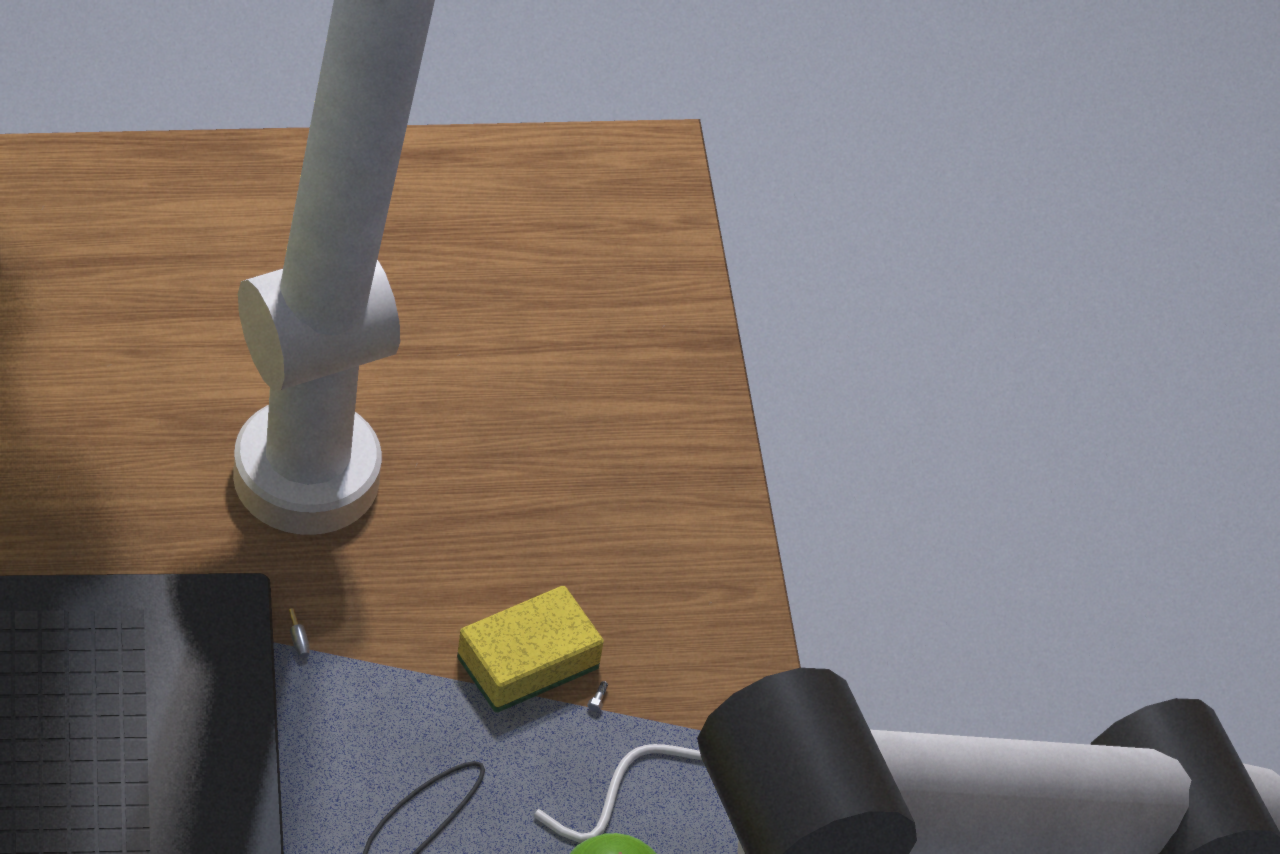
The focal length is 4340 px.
depth at the bolt at (598, 697): 313 cm.
camera-to-surface at (493, 691) distance: 311 cm.
camera range to the sponge at (530, 648): 312 cm.
farther item, the surface at (1090, 852) vs the plug at (299, 636): The plug at (299, 636).
camera-to-surface at (105, 471) distance: 322 cm.
more distant: the surface at (624, 67) or the surface at (67, 620): The surface at (624, 67).
the surface at (466, 755) depth value: 310 cm.
the surface at (64, 603) range from camera: 313 cm.
